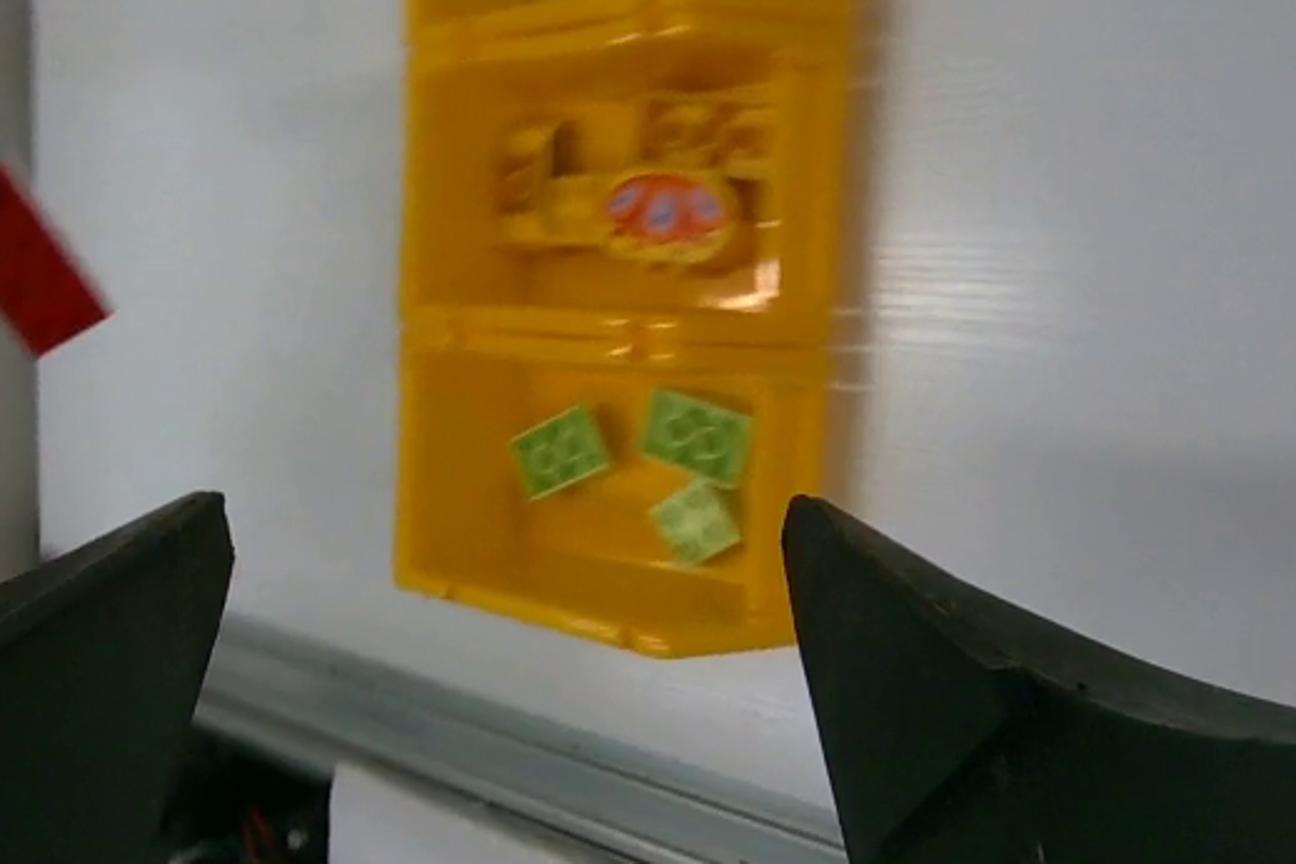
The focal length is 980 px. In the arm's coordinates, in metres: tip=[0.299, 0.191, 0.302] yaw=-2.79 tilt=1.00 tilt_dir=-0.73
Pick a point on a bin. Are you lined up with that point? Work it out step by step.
Bin: at (448, 176)
Spot straight below the gripper: (968, 425)
Error right in the picture: about -0.206 m
Error up in the picture: about 0.107 m
Picture right, in the arm's axes = (cos(yaw), sin(yaw)) = (cos(-2.79), sin(-2.79)) = (-0.939, -0.344)
Picture up, in the arm's axes = (-sin(yaw), cos(yaw)) = (0.344, -0.939)
Move = error right * picture right + error up * picture up = -0.206 * (-0.939, -0.344) + 0.107 * (0.344, -0.939) = (0.230, -0.030) m
New position = tip + move = (0.299, 0.191) + (0.230, -0.030) = (0.529, 0.161) m
Distance to move = sqrt(0.230^2 + (-0.030)^2) = 0.232 m
Lined up (within 0.02 m)? 0.232 >= 0.02, so no
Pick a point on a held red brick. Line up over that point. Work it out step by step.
Held red brick: at (23, 255)
Spot straight below the gripper: (968, 425)
Error right in the picture: about -0.242 m
Error up in the picture: about 0.059 m
Picture right, in the arm's axes = (cos(yaw), sin(yaw)) = (cos(-2.79), sin(-2.79)) = (-0.939, -0.344)
Picture up, in the arm's axes = (-sin(yaw), cos(yaw)) = (0.344, -0.939)
Move = error right * picture right + error up * picture up = -0.242 * (-0.939, -0.344) + 0.059 * (0.344, -0.939) = (0.248, 0.028) m
New position = tip + move = (0.299, 0.191) + (0.248, 0.028) = (0.547, 0.219) m
Distance to move = sqrt(0.248^2 + 0.028^2) = 0.250 m
Lined up before the move (within 0.02 m)? 0.250 >= 0.02, so no
